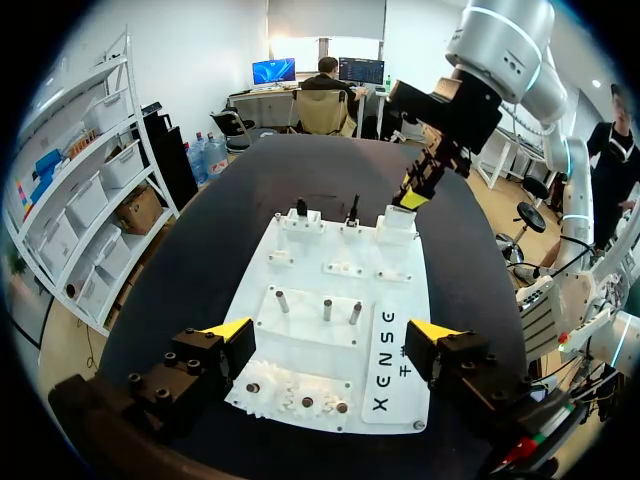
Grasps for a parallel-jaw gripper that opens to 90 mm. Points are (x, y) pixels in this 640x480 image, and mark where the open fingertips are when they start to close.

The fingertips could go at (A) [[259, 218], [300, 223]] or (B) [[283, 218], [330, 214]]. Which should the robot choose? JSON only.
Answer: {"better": "B", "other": "finger_hits_object"}

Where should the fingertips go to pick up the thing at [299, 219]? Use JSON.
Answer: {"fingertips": [[281, 218], [330, 217]]}

